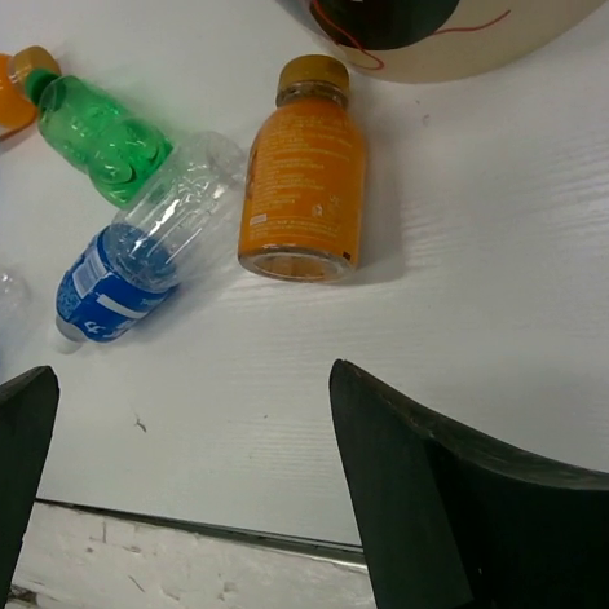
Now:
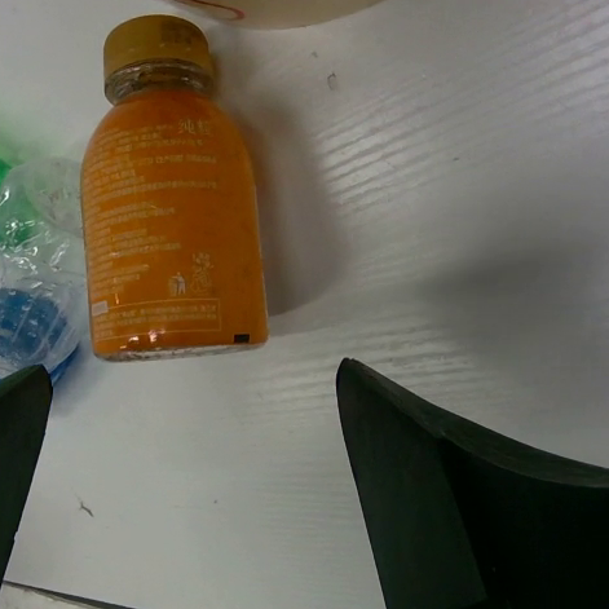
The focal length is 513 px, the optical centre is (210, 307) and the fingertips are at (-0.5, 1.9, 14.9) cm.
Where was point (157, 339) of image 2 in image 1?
[295, 241]
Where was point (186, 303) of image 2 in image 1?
[321, 222]
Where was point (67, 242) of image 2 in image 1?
[225, 188]
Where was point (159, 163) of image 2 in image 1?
[319, 138]
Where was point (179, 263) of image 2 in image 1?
[320, 198]
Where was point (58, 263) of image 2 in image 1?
[217, 198]
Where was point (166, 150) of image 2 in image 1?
[324, 132]
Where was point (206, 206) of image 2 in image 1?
[342, 170]
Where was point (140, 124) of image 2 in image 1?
[310, 114]
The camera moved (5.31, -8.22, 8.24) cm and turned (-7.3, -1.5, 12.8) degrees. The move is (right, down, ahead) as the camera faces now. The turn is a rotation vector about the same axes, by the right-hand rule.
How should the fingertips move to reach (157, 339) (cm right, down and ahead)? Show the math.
Same point in image 1: (295, 241)
Lens distortion: small
With the camera's turn undone = (295, 241) rotated by (7.3, 1.5, -12.8) degrees = (287, 154)
Parallax in y = 154 - 339 = -185 px
Pixels from centre = 154 - 307 = -153 px
Depth = (focal length * move down - pixels from centre * move ahead) / parallax = (513 * (-8.22) - (-153) * 8.24) / (-185) = (-4216.86 - (-1260.72)) / (-185) = -2956.14 / (-185) = 16.0 cm
Right of the camera = (x - centre x) * depth / focal length = (157 - 210) * 16.0 / 513 = -1.7 cm
Down from the camera = (y - centre y) * depth / focal length = (339 - 307) * 16.0 / 513 = 1.0 cm
Offset = (right, down, depth) - fingertips = (-1.7, 1.0, 16.0) - (-0.5, 1.9, 14.9) = (-1.2, -0.9, 1.1) cm
Between the fingers? maybe
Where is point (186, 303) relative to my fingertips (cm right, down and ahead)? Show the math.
Same point in image 1: (321, 222)
Lens distortion: small
With the camera's turn undone = (321, 222) rotated by (7.3, 1.5, -12.8) degrees = (309, 128)
Parallax in y = 128 - 303 = -175 px
Pixels from centre = 128 - 307 = -179 px
Depth = (focal length * move down - pixels from centre * move ahead) / parallax = (513 * (-8.22) - (-179) * 8.24) / (-175) = (-4216.86 - (-1474.96)) / (-175) = -2741.9 / (-175) = 15.7 cm
Right of the camera = (x - centre x) * depth / focal length = (186 - 210) * 15.7 / 513 = -0.7 cm
Down from the camera = (y - centre y) * depth / focal length = (303 - 307) * 15.7 / 513 = -0.1 cm
Offset = (right, down, depth) - fingertips = (-0.7, -0.1, 15.7) - (-0.5, 1.9, 14.9) = (-0.2, -2.0, 0.8) cm
Between the fingers? no
